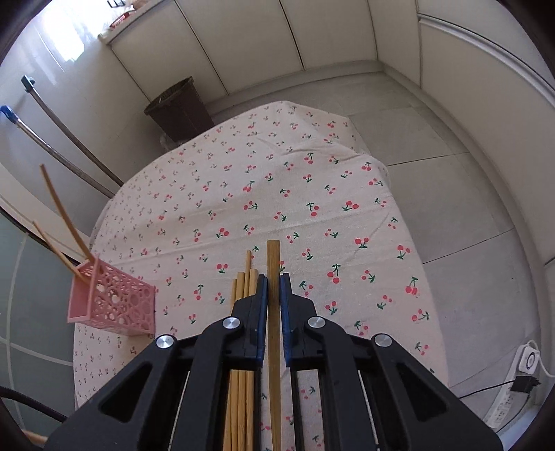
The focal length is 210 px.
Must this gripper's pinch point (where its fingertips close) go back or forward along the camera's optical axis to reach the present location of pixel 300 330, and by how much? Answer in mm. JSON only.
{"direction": "back", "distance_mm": 54}

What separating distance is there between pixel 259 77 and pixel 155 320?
107.0cm

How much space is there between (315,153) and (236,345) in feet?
0.825

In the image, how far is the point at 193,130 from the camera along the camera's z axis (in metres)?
0.812

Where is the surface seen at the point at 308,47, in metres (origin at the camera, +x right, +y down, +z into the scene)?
(0.164, -0.848, 0.716)

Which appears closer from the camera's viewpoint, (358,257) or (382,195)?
(358,257)

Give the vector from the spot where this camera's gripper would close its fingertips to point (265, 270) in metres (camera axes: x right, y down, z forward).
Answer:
(-0.009, 0.005, 0.086)

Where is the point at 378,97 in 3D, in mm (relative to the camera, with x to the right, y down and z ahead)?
(446, -562, 704)

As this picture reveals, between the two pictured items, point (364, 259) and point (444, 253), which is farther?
point (444, 253)

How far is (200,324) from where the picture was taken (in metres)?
0.207

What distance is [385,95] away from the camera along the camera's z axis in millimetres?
699

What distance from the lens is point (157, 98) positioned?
770 millimetres

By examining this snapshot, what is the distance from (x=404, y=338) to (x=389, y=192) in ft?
0.511

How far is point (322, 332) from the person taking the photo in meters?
0.070

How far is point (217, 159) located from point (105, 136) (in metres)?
0.681

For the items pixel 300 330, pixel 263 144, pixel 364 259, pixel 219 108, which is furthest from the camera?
pixel 219 108

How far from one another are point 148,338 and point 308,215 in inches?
10.00

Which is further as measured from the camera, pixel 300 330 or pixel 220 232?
pixel 220 232

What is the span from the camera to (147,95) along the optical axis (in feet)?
2.696

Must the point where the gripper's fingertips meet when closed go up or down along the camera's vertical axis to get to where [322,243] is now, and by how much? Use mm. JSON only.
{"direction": "up", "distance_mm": 23}

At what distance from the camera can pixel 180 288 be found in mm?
238

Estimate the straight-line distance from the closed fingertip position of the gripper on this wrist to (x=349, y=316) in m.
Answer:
0.085

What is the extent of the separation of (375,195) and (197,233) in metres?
0.222

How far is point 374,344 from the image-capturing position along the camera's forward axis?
0.201ft

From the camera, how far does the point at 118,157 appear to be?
660 mm

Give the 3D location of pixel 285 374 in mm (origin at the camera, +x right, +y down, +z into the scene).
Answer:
(10, 129, 158)

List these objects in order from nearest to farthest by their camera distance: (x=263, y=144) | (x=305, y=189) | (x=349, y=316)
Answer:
(x=349, y=316)
(x=305, y=189)
(x=263, y=144)
